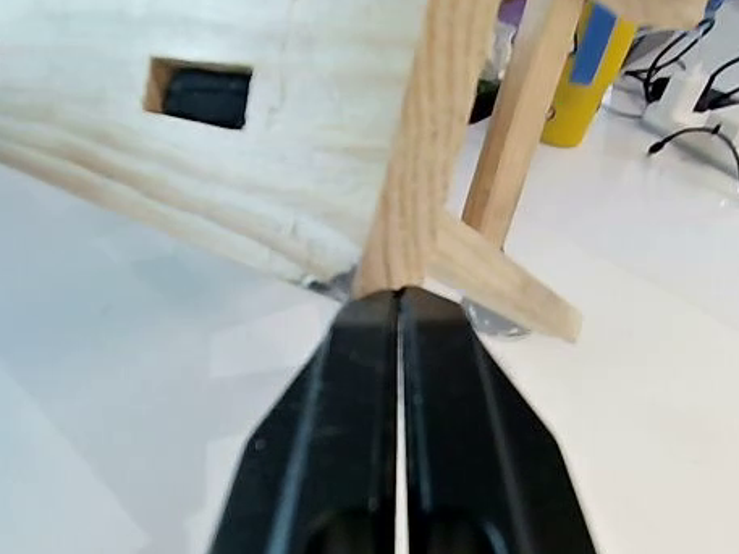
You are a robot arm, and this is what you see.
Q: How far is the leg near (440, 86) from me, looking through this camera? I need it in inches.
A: 4.0
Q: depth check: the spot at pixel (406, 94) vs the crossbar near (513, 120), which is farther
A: crossbar near (513, 120)
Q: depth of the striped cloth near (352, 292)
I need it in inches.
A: not in this picture
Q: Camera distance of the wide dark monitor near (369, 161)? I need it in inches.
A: not in the image
